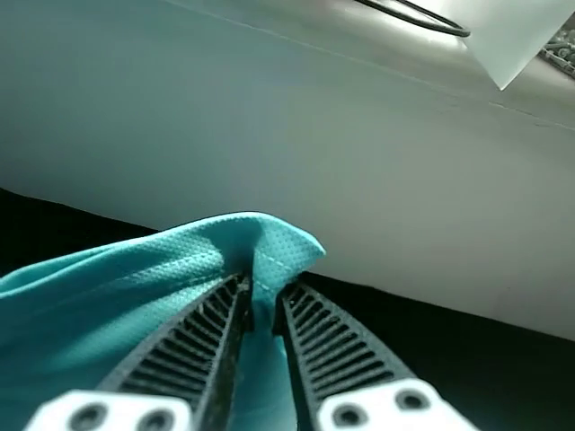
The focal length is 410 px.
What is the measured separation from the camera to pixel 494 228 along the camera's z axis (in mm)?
381

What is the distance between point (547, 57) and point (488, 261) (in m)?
0.218

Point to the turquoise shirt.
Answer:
(136, 287)

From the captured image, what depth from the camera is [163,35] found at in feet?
1.024

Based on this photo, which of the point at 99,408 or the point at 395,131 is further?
the point at 395,131

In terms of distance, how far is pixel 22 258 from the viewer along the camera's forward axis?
404 mm

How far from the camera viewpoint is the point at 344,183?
0.381 metres

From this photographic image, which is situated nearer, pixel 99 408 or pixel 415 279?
pixel 99 408

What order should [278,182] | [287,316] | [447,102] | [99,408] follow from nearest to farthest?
[99,408] → [287,316] → [447,102] → [278,182]

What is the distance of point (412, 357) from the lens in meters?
0.407

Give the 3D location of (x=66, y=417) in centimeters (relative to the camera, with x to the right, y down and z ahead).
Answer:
(-3.7, 3.5, 7.0)

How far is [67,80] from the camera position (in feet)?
1.169

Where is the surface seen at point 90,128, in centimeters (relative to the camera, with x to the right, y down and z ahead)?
(-18.5, -7.8, 39.3)

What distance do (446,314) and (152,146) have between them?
1.178 feet

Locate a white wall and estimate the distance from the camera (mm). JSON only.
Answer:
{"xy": [270, 126], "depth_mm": 351}

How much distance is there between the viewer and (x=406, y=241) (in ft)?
1.371

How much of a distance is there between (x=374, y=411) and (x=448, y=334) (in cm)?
40.6

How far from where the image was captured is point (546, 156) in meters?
0.313

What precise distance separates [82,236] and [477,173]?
0.390 m
